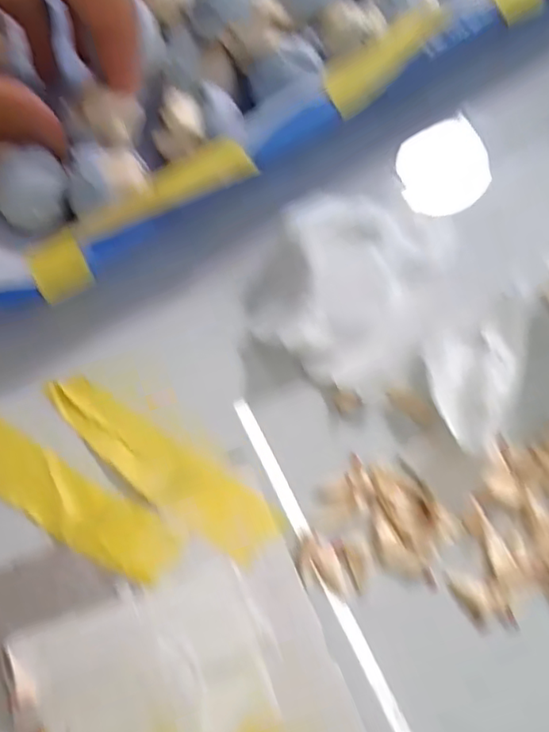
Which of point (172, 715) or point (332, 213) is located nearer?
point (172, 715)

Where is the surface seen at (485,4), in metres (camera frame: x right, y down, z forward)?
(0.065, -0.116, 0.216)

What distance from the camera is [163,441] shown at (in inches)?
7.13

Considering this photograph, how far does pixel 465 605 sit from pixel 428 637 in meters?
0.015

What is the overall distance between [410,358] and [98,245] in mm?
103

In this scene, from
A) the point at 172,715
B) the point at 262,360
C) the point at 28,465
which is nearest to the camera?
the point at 172,715

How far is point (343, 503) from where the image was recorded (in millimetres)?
185

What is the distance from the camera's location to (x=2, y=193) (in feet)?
0.596

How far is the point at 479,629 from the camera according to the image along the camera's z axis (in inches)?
7.15

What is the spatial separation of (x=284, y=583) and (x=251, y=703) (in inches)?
1.33

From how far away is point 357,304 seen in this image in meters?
0.200

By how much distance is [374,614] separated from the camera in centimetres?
17.9

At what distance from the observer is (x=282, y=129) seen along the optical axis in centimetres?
19.0

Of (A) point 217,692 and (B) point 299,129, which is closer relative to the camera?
(A) point 217,692

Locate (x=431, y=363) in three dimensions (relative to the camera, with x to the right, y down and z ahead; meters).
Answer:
(0.047, 0.001, 0.199)

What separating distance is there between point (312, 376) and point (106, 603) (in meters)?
0.094

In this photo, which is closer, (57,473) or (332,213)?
(57,473)

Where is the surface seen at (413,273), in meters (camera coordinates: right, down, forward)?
(0.043, -0.029, 0.209)

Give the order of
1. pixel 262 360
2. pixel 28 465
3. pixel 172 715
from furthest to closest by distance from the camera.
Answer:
1. pixel 262 360
2. pixel 28 465
3. pixel 172 715

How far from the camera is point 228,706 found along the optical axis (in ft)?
0.520

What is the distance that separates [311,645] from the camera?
171 mm

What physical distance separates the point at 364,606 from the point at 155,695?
0.067 meters

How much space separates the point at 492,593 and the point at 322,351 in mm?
89
